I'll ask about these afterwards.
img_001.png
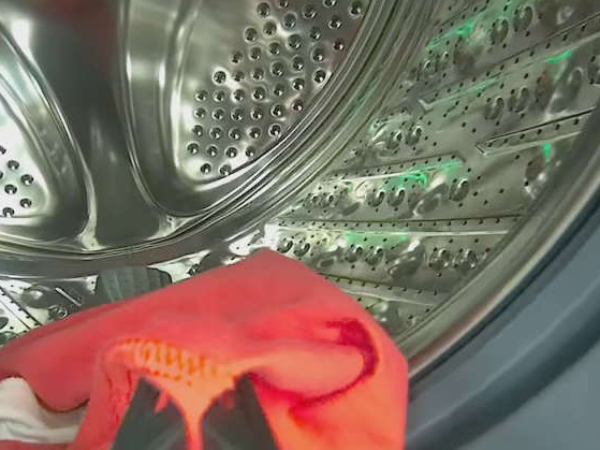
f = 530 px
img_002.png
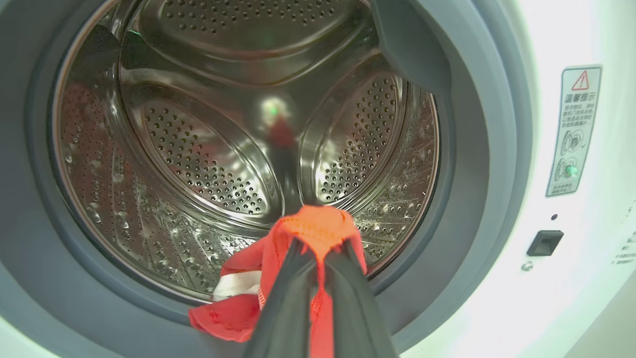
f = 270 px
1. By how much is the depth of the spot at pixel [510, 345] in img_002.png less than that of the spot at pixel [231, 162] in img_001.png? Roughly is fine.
21 cm
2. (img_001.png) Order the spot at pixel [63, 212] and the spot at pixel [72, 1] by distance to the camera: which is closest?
The spot at pixel [72, 1]
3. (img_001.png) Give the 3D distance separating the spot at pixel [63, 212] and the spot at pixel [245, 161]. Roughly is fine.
16 cm
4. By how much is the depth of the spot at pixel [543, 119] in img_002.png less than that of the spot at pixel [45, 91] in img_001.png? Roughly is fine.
22 cm
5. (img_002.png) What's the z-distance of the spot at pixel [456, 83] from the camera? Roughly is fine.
14 cm
